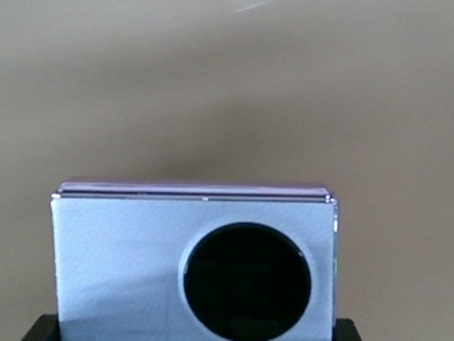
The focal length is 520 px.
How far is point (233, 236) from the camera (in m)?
0.124
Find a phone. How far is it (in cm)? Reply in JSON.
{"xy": [195, 255], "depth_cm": 12.6}
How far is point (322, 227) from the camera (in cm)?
12.3
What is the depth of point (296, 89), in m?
0.342
